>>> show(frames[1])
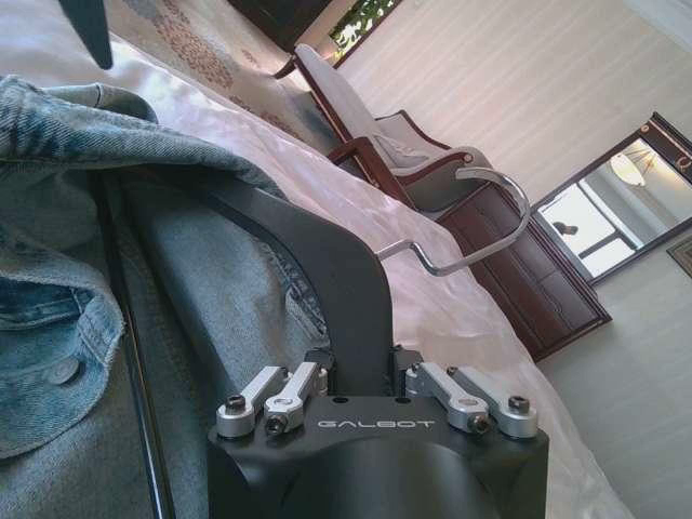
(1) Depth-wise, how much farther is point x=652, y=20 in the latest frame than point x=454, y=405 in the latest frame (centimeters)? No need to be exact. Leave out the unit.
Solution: 278
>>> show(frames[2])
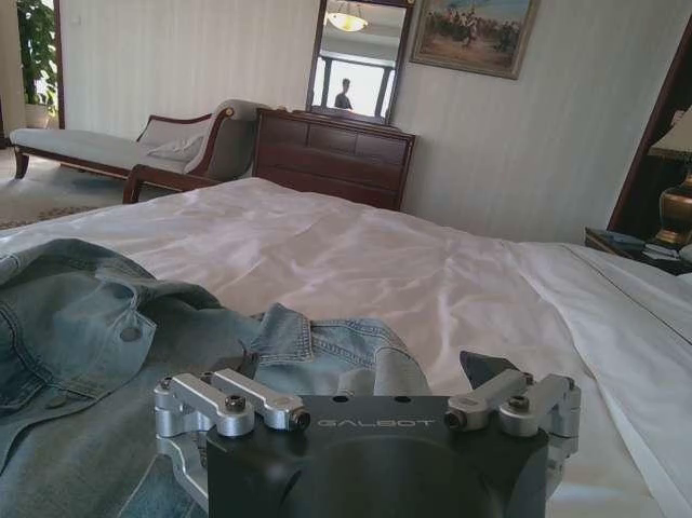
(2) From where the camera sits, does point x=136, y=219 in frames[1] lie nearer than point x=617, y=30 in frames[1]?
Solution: yes
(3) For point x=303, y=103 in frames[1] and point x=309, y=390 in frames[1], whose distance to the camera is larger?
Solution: point x=303, y=103 in frames[1]
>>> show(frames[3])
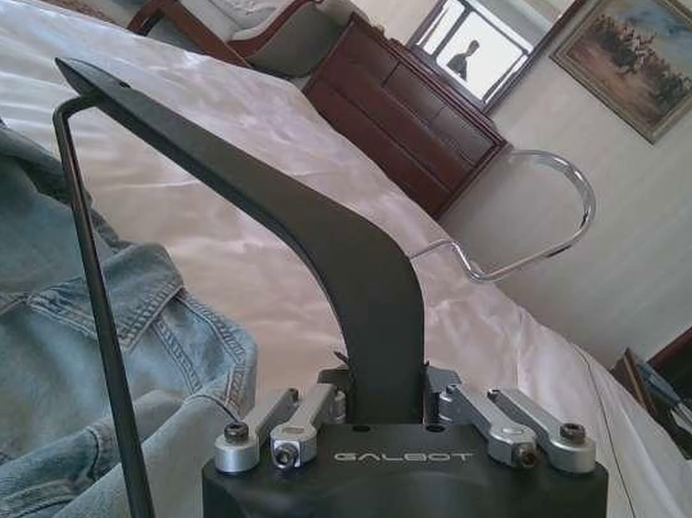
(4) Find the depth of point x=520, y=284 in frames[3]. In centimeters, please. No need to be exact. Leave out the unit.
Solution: 334
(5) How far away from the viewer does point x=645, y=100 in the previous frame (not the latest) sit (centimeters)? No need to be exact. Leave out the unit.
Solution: 299
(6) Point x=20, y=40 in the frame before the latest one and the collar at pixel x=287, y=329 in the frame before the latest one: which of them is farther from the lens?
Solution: point x=20, y=40 in the frame before the latest one
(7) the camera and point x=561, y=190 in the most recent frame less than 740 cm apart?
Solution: yes
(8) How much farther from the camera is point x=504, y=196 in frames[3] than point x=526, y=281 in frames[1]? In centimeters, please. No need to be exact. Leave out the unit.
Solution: 58
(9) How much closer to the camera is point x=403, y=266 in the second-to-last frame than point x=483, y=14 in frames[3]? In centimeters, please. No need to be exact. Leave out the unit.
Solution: 203
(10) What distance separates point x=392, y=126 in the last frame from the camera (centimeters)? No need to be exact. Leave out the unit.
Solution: 294
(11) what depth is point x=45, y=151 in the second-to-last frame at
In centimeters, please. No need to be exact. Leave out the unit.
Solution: 326
